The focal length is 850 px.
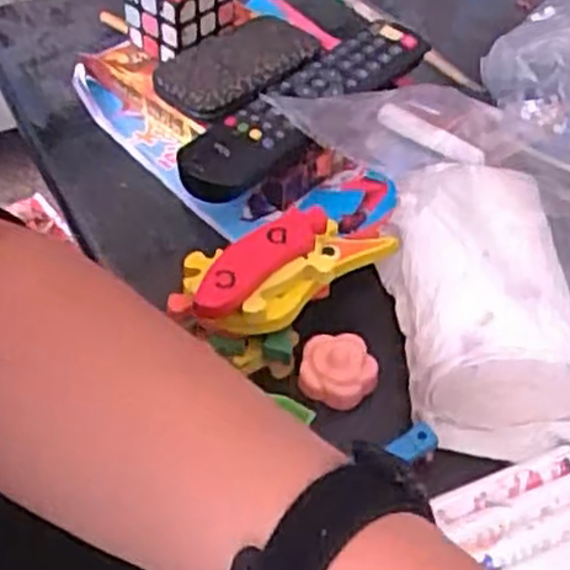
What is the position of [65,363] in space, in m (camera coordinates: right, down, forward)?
(-0.076, 0.027, 0.301)

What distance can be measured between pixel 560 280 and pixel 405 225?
8.8 cm

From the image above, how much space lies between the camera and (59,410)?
0.30m

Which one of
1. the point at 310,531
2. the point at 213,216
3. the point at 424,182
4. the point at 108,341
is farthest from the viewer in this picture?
the point at 213,216

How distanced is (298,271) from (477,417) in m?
0.11

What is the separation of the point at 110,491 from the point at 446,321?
16.6cm

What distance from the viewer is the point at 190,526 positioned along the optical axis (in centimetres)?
28.4

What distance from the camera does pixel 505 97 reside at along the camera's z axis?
0.52 m

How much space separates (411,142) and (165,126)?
155mm

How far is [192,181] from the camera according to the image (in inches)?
18.07

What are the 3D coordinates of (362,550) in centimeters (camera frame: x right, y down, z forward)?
(2.1, 7.2, 23.7)

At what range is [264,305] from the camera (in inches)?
15.56

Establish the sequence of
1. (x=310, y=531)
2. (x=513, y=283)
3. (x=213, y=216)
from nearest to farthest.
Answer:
1. (x=310, y=531)
2. (x=513, y=283)
3. (x=213, y=216)

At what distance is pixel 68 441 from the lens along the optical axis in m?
0.30

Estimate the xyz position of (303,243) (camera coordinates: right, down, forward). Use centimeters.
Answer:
(0.9, -2.0, 41.0)

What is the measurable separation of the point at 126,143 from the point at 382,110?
159 mm

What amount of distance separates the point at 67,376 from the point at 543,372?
0.20 m

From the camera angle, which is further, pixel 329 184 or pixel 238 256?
pixel 329 184

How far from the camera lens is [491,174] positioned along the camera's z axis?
44.1 cm

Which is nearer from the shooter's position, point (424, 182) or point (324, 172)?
point (424, 182)

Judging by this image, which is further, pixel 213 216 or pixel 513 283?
pixel 213 216

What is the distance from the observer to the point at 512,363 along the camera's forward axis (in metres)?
0.37

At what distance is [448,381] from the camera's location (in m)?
0.38
